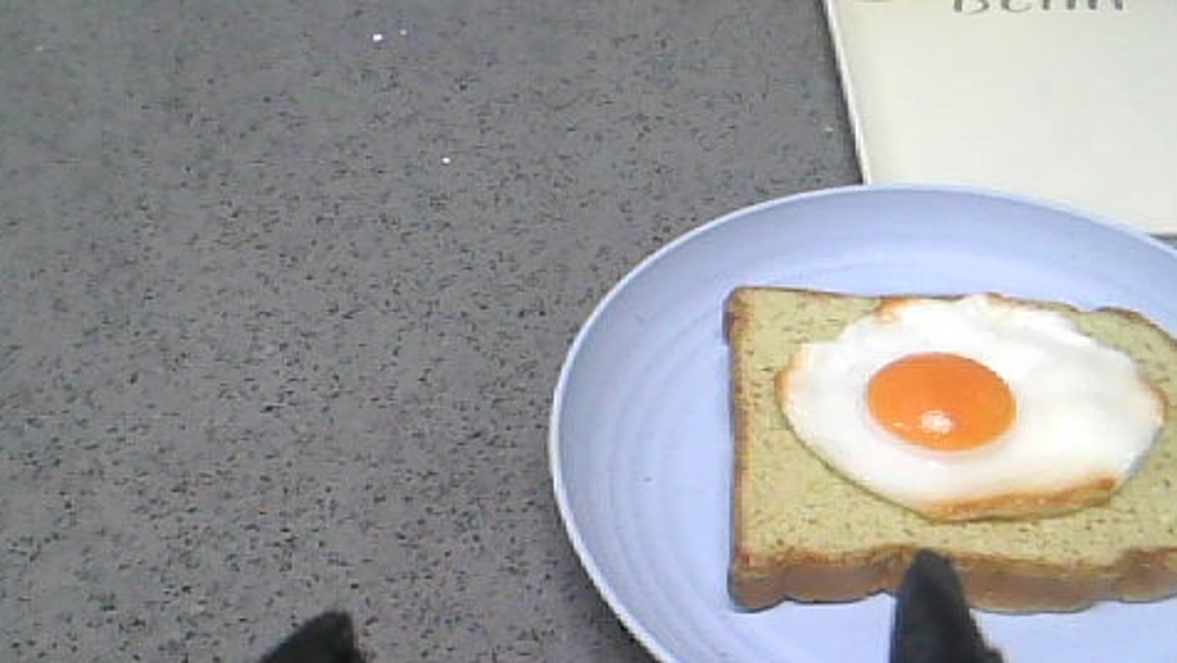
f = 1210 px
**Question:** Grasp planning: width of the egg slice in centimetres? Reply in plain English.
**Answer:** I'd say 10.7 cm.

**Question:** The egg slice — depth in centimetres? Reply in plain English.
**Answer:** It's about 34.2 cm away.

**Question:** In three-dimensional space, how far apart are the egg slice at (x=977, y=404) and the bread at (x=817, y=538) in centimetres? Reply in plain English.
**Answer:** roughly 6.1 cm

